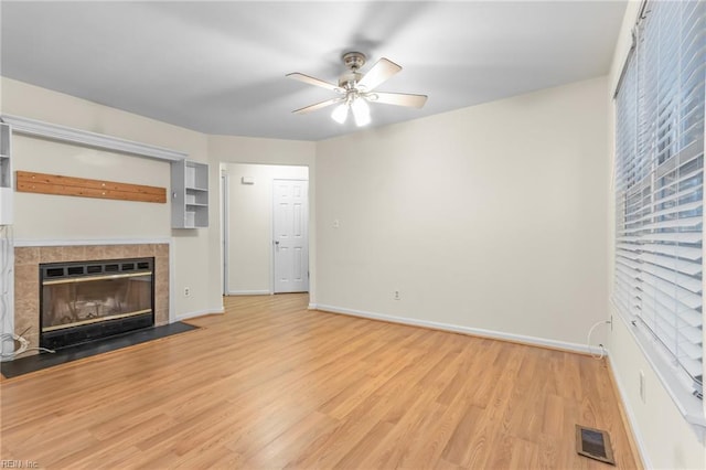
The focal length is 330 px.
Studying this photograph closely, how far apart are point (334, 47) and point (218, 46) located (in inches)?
34.1

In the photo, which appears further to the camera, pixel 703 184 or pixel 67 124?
pixel 67 124

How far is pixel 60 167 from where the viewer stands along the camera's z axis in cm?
335

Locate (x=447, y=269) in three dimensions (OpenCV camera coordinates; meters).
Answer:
(1.12, 0.41, 3.93)

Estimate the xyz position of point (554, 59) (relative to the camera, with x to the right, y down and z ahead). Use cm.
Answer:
(163, -142, 269)

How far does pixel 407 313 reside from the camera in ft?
14.0

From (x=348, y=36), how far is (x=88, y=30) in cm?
179

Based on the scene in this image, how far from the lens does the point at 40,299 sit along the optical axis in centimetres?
323

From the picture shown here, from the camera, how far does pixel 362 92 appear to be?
2.66 meters

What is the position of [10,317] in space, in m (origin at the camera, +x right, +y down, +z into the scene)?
(-3.10, 0.74, 3.01)

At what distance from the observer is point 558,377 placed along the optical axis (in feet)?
8.60

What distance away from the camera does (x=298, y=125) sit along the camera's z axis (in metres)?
4.31

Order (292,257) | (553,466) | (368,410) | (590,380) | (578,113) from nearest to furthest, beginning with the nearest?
1. (553,466)
2. (368,410)
3. (590,380)
4. (578,113)
5. (292,257)

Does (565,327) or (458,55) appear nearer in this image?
(458,55)

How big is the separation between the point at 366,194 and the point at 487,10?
2.77 metres

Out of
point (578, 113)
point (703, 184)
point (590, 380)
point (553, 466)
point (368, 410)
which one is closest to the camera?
point (703, 184)

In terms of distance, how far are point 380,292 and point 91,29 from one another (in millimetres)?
3811

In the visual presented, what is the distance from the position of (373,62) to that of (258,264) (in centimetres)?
455

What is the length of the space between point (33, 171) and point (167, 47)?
1951mm

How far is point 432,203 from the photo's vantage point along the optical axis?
13.2ft

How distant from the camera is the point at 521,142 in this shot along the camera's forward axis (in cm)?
344

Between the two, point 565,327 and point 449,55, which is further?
point 565,327

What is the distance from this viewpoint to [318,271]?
203 inches
